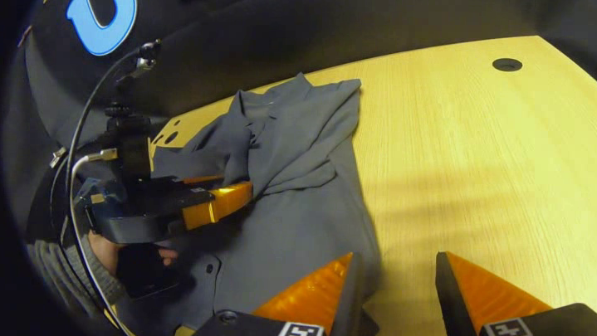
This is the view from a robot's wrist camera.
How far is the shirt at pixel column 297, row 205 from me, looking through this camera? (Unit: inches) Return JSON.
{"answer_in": 12.4}
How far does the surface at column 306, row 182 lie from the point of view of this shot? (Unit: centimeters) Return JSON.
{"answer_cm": 32.2}
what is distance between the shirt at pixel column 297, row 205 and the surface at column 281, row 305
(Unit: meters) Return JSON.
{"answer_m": 0.217}
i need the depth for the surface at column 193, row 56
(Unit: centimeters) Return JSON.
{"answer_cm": 54.7}
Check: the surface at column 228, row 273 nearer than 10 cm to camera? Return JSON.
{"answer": false}
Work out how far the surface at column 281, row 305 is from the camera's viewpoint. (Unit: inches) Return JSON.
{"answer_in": 3.9}
